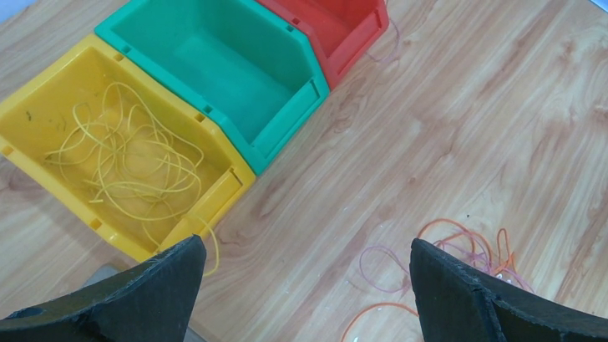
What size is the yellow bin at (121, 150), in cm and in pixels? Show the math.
Real size ≈ 18.4 cm
Opposite edges: (34, 77), (213, 225)
Apparent size = √((213 − 34)² + (225 − 77)²) = 232 px
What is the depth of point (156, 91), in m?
0.296
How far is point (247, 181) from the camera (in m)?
0.332
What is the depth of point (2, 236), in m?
0.321
